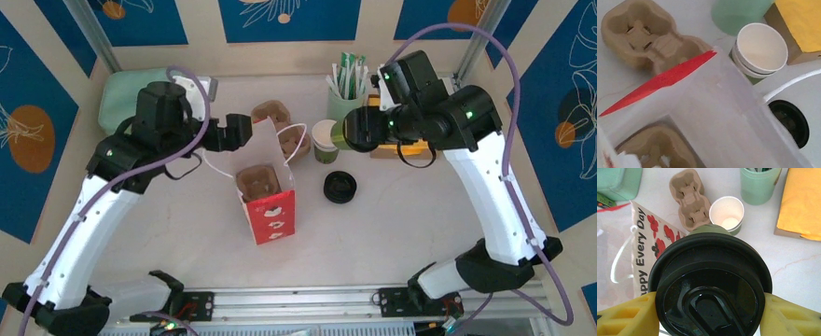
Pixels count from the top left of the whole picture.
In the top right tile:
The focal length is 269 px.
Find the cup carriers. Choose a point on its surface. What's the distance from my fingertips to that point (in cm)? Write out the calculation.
Where the fingertips would meet: at (714, 154), depth ≈ 9.4 cm
Cup carriers: at (638, 31), depth ≈ 47.4 cm
Forward = object depth - fingertip depth = 47.4 - 9.4 = 38.0 cm
Right of the fingertips ≈ -12.8 cm
Down from the fingertips ≈ -7.6 cm
Straight-line distance = √(forward² + right² + down²) = √(38.0² + (-12.8)² + (-7.6)²) = 40.8 cm
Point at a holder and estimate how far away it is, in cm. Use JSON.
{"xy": [747, 4], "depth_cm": 49.4}
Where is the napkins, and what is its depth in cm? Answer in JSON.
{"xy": [812, 14], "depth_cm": 63.3}
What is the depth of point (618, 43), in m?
0.407
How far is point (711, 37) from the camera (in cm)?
56.2
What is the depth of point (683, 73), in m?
0.216
